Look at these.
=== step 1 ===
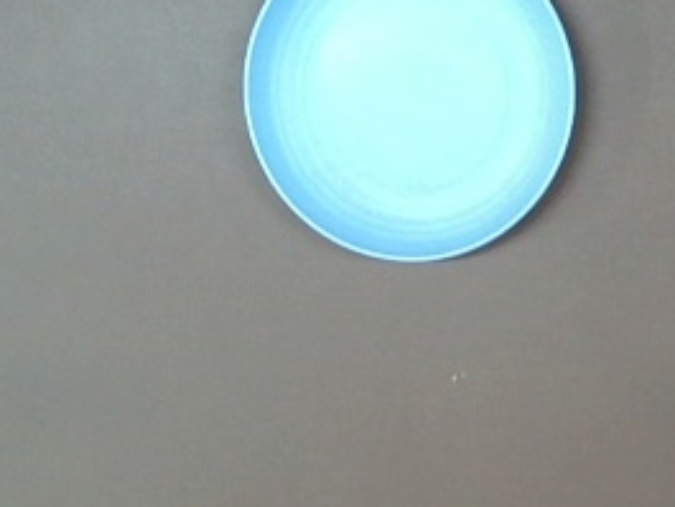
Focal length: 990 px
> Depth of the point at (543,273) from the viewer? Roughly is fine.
Close to 61 cm.
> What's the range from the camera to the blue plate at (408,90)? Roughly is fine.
Estimated at 61 cm.
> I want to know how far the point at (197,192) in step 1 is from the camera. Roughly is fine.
The depth is 66 cm.
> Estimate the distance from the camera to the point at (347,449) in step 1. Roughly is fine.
It's about 66 cm away.
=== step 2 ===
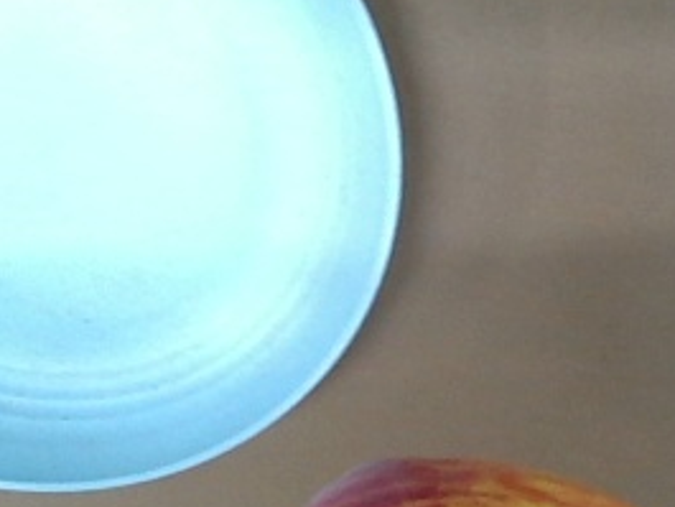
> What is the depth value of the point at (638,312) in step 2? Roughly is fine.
It's roughly 31 cm from the lens.
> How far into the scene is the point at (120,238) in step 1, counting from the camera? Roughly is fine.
Depth: 68 cm.
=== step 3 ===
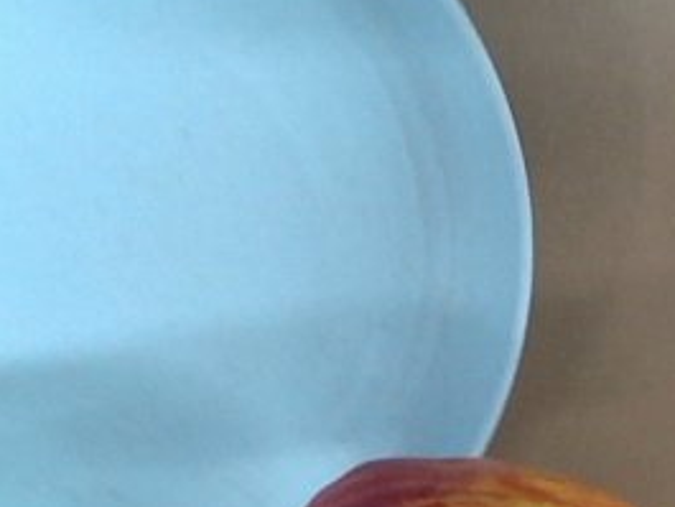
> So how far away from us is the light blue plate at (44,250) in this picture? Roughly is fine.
Looks like 22 cm.
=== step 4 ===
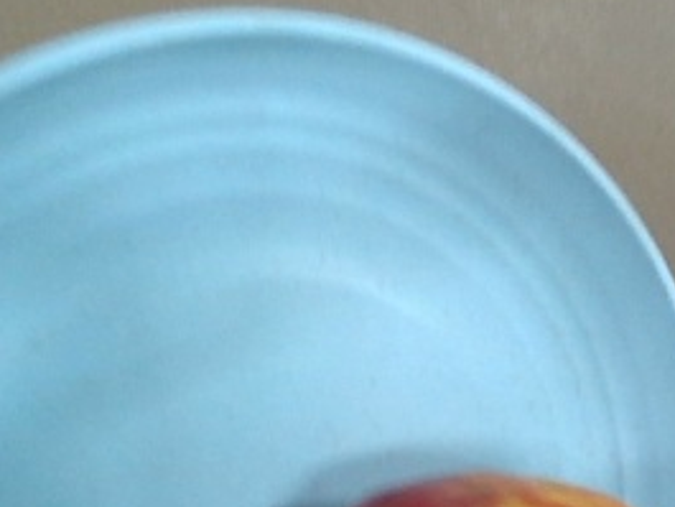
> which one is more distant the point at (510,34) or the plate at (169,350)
The point at (510,34) sits farther back.
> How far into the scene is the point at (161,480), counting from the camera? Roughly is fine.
The camera is 18 cm from the point at (161,480).
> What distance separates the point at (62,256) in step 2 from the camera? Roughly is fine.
31 cm, roughly.
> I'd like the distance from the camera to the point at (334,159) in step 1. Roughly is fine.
The camera is 63 cm from the point at (334,159) in step 1.
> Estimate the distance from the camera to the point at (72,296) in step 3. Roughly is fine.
About 22 cm from the camera.
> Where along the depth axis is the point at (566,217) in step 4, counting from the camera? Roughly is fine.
The point at (566,217) in step 4 sits about 21 cm away.
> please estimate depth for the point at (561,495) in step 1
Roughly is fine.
Maybe 62 cm.
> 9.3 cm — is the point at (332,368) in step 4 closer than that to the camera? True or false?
False.
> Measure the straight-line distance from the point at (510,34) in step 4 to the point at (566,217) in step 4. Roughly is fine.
Around 5 cm.
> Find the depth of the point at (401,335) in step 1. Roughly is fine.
I'd estimate 64 cm.
